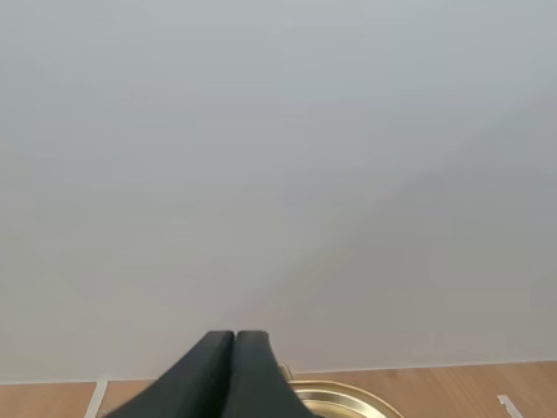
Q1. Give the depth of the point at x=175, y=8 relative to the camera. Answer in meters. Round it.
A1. Approx. 0.45 meters.

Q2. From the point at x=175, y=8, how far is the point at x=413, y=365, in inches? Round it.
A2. Approx. 18 inches.

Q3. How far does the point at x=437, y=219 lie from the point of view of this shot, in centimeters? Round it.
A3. Approx. 54 centimeters.

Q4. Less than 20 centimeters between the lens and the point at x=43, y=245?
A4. Nope.

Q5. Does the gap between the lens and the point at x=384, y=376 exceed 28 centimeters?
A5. Yep.

